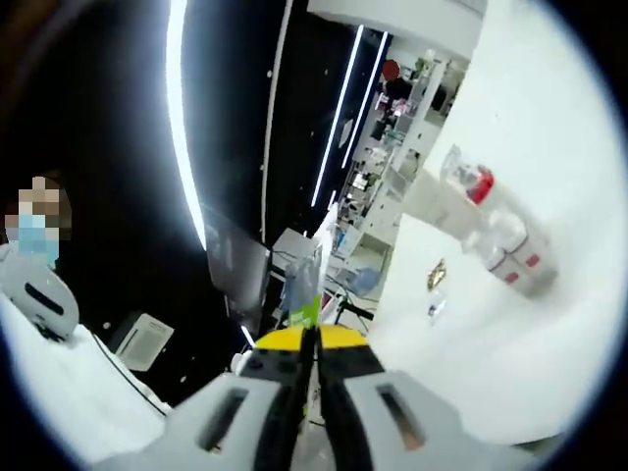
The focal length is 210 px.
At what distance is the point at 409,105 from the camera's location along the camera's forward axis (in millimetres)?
2963

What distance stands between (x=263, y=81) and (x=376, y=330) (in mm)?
2847

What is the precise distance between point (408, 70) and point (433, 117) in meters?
2.730

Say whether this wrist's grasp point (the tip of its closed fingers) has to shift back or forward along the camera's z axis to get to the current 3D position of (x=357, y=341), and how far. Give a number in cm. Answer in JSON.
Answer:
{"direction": "back", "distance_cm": 4.2}

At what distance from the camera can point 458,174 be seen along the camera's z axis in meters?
0.157

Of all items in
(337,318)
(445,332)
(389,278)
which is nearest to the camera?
(445,332)

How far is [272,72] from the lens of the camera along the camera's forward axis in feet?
6.563

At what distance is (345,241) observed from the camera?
394.3 centimetres

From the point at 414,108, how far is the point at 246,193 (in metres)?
3.416

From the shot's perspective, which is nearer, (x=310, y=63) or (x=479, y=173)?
(x=479, y=173)

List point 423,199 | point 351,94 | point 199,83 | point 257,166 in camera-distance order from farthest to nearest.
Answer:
point 351,94
point 257,166
point 199,83
point 423,199

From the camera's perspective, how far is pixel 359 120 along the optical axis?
474.2 centimetres

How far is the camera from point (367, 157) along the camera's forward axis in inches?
200.90

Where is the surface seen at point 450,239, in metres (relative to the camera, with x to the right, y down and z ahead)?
(0.320, 0.012, 0.397)

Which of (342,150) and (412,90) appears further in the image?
(342,150)

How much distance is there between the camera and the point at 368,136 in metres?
4.847

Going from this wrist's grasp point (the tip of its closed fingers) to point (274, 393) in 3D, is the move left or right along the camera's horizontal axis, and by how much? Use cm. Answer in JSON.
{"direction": "left", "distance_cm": 2.3}

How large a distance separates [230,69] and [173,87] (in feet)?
2.783

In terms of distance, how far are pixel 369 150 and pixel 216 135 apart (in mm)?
4105

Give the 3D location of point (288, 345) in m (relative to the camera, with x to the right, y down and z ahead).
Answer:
(-0.011, 0.052, 0.085)

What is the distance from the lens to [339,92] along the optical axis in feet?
12.631

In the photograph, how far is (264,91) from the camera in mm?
2196

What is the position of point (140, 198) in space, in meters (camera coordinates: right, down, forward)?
(-1.740, -0.365, 1.534)

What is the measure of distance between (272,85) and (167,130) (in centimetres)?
145.8

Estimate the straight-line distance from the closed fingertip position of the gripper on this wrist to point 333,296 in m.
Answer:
0.664

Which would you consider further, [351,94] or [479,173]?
[351,94]

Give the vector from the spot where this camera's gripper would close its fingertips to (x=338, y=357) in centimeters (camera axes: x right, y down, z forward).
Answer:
(0.0, -0.4, -5.3)
